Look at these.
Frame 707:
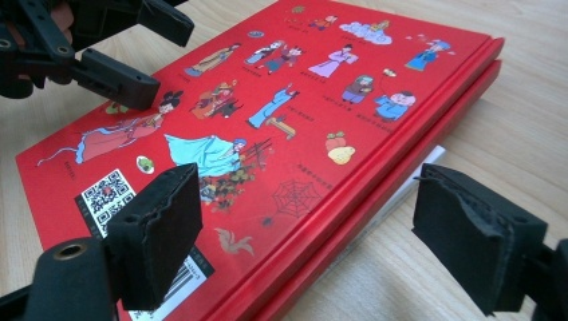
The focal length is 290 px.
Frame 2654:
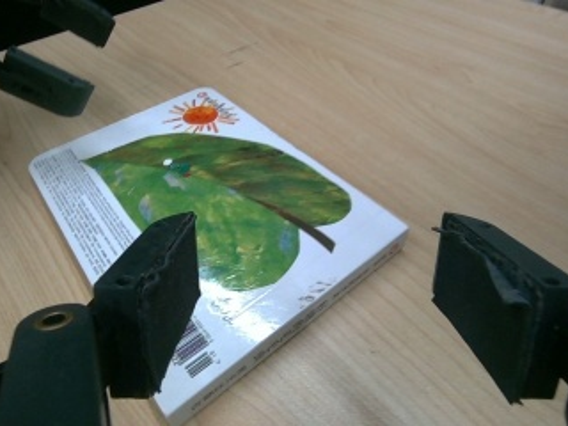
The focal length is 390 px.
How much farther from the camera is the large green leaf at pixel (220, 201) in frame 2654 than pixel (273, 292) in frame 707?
8.8 cm.

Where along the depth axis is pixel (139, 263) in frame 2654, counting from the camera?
About 7.2 cm.

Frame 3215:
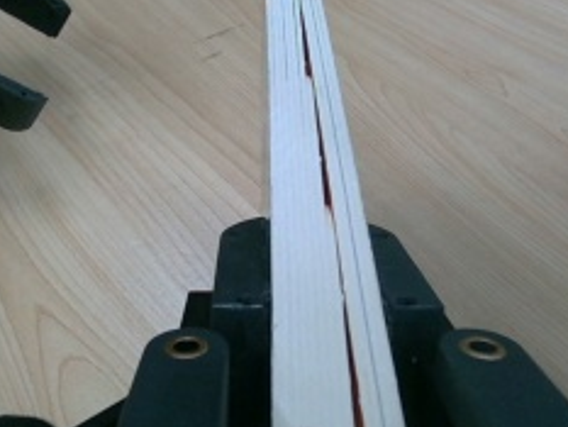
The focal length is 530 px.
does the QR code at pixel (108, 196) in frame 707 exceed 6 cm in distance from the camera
Yes.

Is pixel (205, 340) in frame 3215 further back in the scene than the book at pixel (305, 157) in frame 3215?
No.

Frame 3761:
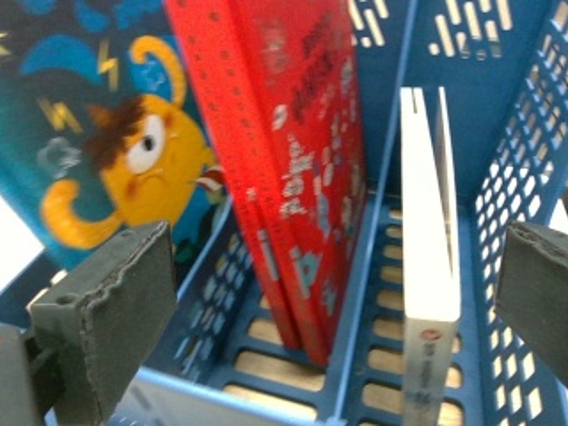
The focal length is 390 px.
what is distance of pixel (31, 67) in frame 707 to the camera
About 14.3 cm.

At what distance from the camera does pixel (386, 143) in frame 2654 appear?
About 24.8 cm.

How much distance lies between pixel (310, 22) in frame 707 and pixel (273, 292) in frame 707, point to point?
About 18.7 cm.

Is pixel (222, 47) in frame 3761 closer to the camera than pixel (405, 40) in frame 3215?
Yes.

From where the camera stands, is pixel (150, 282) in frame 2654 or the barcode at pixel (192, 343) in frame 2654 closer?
Pixel (150, 282) in frame 2654.

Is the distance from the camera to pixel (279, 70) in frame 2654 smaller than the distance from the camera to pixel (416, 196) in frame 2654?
No.

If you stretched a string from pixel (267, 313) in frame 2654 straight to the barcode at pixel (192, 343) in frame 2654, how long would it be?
About 3.1 cm.

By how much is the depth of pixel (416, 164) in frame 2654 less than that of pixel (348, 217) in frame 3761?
4.2 cm.

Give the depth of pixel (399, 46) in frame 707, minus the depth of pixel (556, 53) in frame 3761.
-3.5 cm.

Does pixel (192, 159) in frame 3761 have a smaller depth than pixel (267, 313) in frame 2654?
No.

